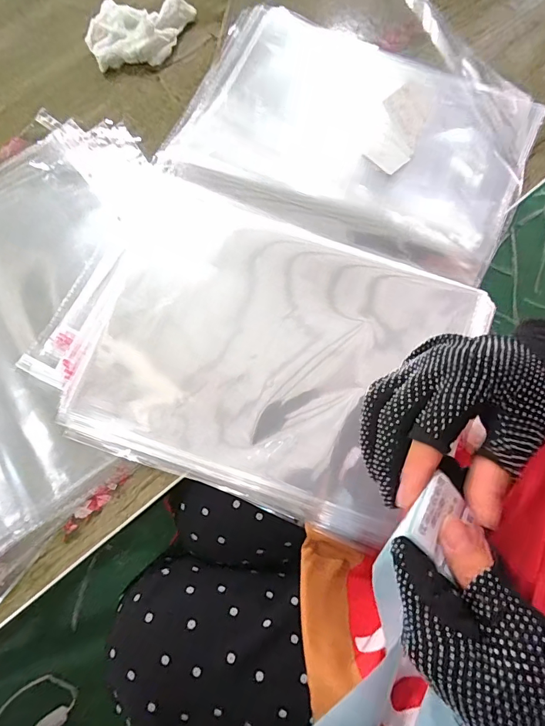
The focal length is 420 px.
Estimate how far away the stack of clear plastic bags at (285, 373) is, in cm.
34.8
